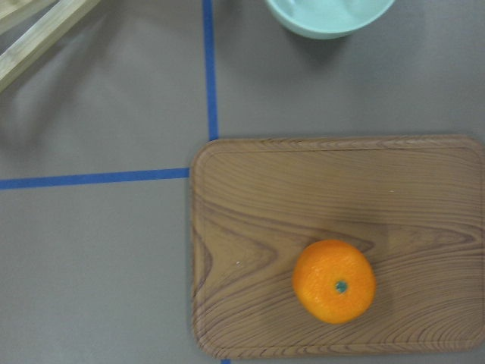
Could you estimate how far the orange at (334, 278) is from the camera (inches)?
about 11.8 inches

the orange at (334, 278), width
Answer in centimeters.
about 6.9 centimeters

